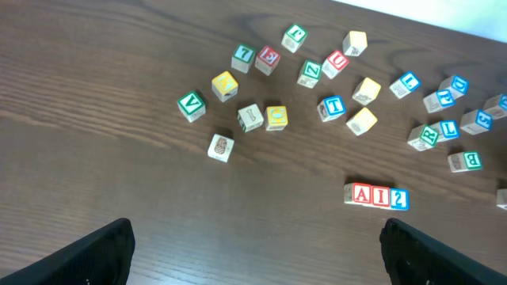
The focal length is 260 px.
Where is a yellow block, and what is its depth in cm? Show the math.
Location: (224, 82)
Endpoints: (217, 88), (232, 77)
Span in pixels = √((232 - 217)² + (88 - 77)²) = 19 px
Physical span ≈ 3.0 cm
Distance = focal length × physical span / span in pixels = 260 × 3.0 / 19 = 41.1 cm
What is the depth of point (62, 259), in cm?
6.6
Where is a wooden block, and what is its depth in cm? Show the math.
Location: (295, 36)
Endpoints: (287, 48), (301, 27)
Span in pixels = √((301 - 287)² + (48 - 27)²) = 25 px
Physical span ≈ 4.1 cm
Distance = focal length × physical span / span in pixels = 260 × 4.1 / 25 = 42.6 cm
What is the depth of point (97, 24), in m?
0.42
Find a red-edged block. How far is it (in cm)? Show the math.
Location: (381, 192)
Endpoints: (381, 187), (381, 207)
Span in pixels = 207 - 187 = 20 px
Physical span ≈ 2.9 cm
Distance = focal length × physical span / span in pixels = 260 × 2.9 / 20 = 37.7 cm
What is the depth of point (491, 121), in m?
0.45
